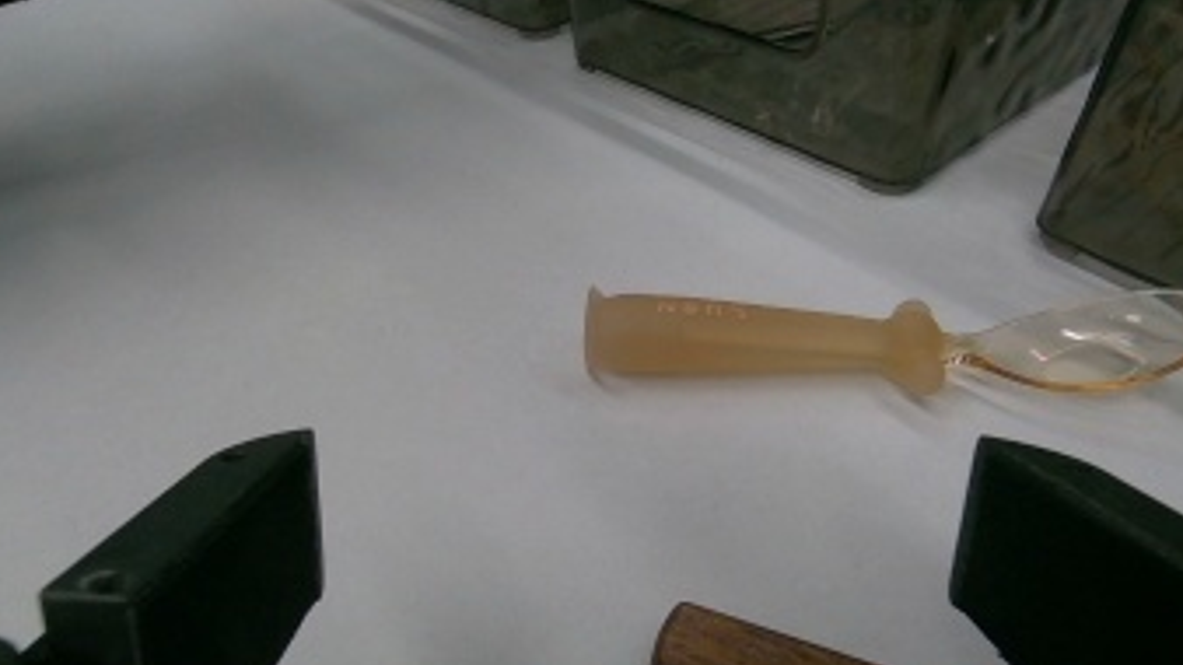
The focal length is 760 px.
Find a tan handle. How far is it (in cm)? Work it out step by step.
Pixel: (656, 334)
Opposite edges: (585, 337), (939, 348)
Size in pixels = sqrt((939 - 585)**2 + (348 - 337)**2) = 354 px
Physical size ~ 7.7 cm
Distance from the camera = focal length * physical size / size in pixels = 760 * 7.7 / 354 = 16.5 cm
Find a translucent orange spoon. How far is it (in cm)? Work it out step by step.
Pixel: (1097, 348)
Opposite edges: (903, 306), (903, 386)
Size in pixels = 386 - 306 = 80 px
Physical size ~ 1.9 cm
Distance from the camera = focal length * physical size / size in pixels = 760 * 1.9 / 80 = 18.1 cm
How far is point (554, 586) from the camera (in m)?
0.148
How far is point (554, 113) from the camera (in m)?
0.275
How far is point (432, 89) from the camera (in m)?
0.302
